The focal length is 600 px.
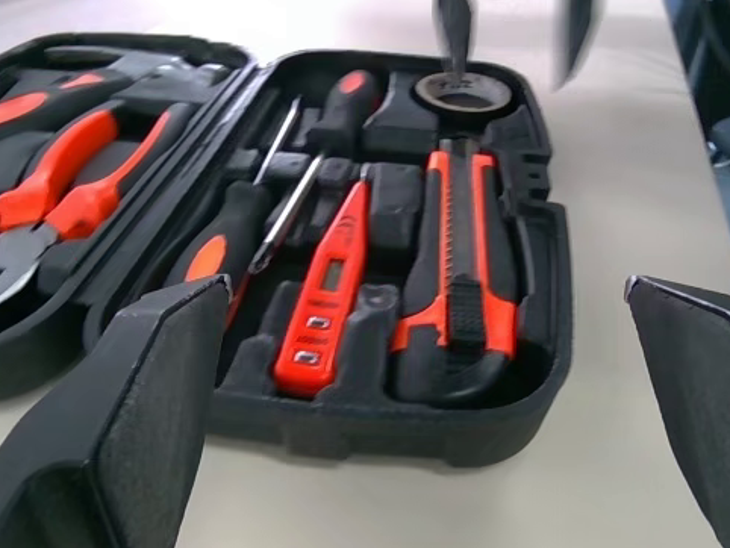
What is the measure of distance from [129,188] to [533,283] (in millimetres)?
155

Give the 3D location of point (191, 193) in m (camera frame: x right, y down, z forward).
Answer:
(-0.065, -0.031, 0.227)

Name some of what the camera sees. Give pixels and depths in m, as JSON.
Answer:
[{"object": "tester pen", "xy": [323, 297], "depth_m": 0.189}, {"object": "tape roll", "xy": [461, 91], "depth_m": 0.313}, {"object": "utility knife", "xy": [464, 256], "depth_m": 0.207}]

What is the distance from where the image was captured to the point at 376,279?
0.218 meters

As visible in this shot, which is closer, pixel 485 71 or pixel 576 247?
pixel 576 247

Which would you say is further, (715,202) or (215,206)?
(715,202)

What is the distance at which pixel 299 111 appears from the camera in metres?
0.308

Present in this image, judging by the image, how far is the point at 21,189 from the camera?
0.223m

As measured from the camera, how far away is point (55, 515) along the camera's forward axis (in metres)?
0.059

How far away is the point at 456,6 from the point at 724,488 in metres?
0.280

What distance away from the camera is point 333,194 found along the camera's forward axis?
23.9 centimetres

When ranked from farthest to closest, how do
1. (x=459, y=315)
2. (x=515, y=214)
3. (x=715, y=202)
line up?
(x=715, y=202) → (x=515, y=214) → (x=459, y=315)

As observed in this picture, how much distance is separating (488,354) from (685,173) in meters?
0.188

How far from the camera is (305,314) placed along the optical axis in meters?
0.184

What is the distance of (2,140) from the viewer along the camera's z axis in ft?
0.846

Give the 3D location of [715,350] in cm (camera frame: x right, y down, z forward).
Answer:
(4.6, 1.0, 7.7)

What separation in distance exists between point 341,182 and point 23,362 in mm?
127

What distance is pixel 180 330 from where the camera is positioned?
8.1cm
